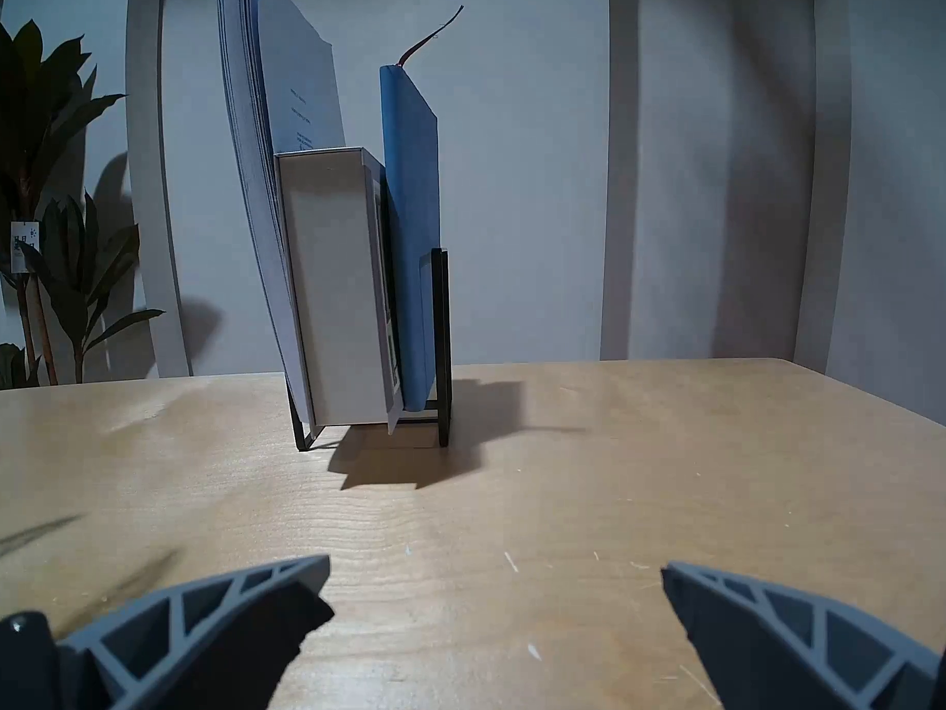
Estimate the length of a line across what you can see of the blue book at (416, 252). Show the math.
Physical span ≈ 20.7 cm
Endpoints: (406, 74), (425, 405)
Span in the image = √((425 − 406)² + (405 − 74)²) = 332 px
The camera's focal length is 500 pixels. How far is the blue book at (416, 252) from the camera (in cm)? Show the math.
Depth = focal length × physical span ÷ span in the image = 500 × 20.7 ÷ 332 = 31.2 cm
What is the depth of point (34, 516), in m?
0.270
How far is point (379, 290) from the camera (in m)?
0.268
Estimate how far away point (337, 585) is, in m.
0.221
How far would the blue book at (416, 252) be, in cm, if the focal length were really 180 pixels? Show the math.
Depth = focal length × physical span ÷ span in the image = 180 × 20.7 ÷ 332 = 11.2 cm
